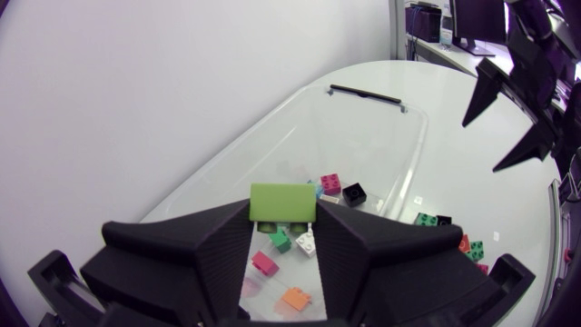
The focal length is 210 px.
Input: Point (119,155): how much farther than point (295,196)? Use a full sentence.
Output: Compared with point (295,196), point (119,155) is farther from the lens by 241 mm.
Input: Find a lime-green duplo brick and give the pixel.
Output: (282,202)
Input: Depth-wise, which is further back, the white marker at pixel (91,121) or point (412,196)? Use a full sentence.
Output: There isn't a white marker in this view.
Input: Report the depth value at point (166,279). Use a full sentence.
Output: From the viewpoint of this photo, point (166,279) is 36 mm away.
